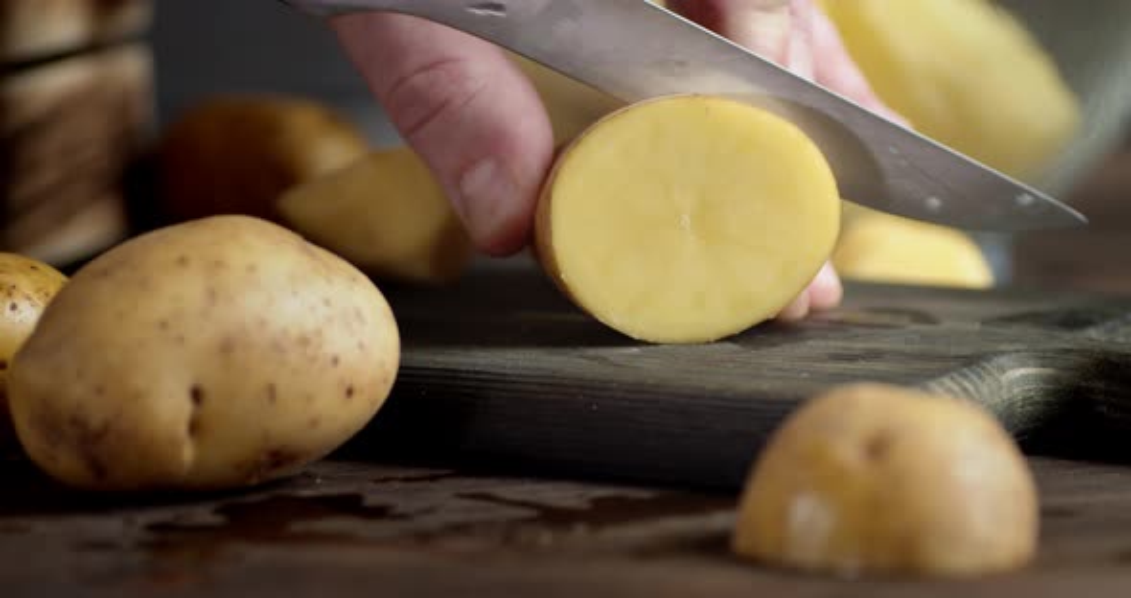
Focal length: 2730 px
Question: What would you say the width of the raw potato located at (x=689, y=219) is? Use metres.
Answer: 0.066 m.

